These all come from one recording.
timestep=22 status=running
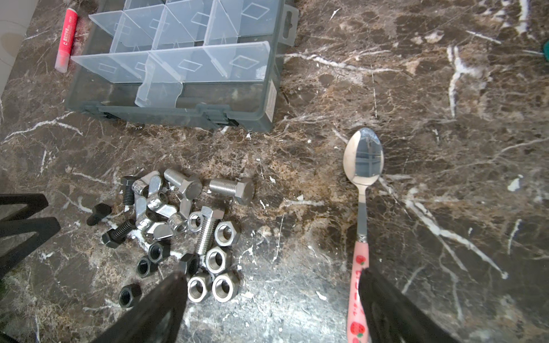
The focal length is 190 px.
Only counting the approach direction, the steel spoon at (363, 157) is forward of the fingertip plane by 95 millimetres.
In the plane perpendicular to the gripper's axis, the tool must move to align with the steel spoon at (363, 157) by 80 millimetres right and 20 millimetres up.
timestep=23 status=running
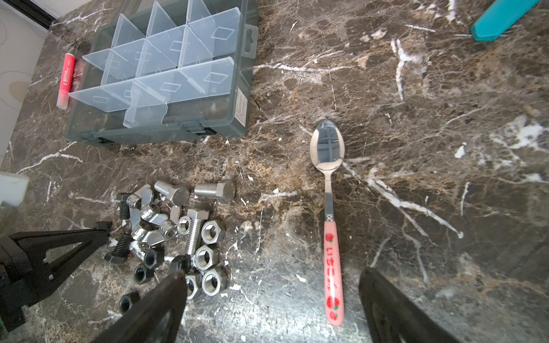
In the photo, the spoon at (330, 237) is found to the right of the gripper.
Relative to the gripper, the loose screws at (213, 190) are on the left.
